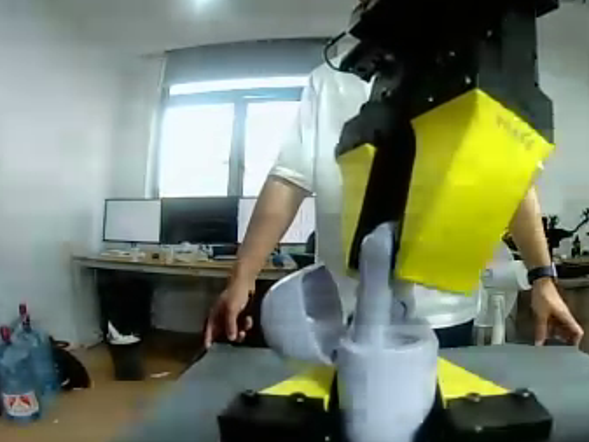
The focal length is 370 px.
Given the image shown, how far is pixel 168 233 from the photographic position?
2658 mm

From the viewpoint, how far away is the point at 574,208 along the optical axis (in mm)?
2290

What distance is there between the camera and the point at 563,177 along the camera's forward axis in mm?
2319

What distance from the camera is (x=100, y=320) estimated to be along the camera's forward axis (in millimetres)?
2663

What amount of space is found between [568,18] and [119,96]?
3.832m

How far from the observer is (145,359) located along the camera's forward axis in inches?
92.11

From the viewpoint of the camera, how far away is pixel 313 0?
92.07 inches

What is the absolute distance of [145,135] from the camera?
3129 mm

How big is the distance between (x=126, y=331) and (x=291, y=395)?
233.2 centimetres

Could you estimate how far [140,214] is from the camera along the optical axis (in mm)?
2708

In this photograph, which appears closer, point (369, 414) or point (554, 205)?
point (369, 414)

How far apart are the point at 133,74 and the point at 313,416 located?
3700mm

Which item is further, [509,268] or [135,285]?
[135,285]

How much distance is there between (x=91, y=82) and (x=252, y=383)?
298.4 cm

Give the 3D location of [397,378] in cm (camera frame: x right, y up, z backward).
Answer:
(2.4, -4.0, -8.4)

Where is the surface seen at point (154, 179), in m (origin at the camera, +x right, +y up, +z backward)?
(-1.290, 0.369, -3.174)

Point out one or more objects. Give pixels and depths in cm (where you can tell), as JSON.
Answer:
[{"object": "pale earbud", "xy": [374, 269]}, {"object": "lavender earbud case", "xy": [385, 397], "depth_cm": 8.4}]
